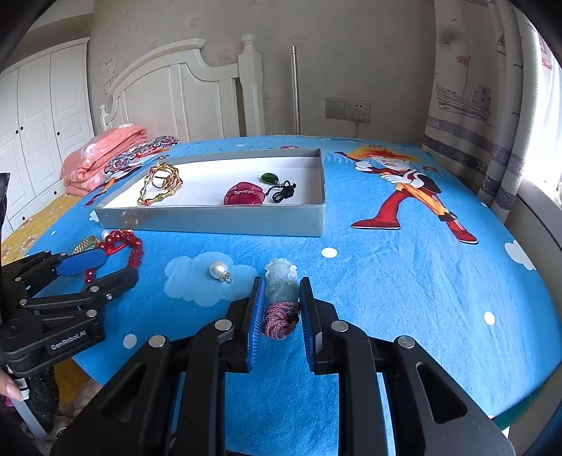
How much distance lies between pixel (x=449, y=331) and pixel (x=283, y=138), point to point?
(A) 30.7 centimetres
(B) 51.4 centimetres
B
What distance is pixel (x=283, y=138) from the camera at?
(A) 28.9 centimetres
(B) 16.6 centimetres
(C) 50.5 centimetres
C
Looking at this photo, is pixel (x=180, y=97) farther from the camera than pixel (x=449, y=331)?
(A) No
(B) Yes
B
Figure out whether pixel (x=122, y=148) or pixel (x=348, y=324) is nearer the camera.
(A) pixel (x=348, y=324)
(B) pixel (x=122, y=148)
A
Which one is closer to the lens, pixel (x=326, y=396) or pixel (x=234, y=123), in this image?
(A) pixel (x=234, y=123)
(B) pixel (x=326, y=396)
B
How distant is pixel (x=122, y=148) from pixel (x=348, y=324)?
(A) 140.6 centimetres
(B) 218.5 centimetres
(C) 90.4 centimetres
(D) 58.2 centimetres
A
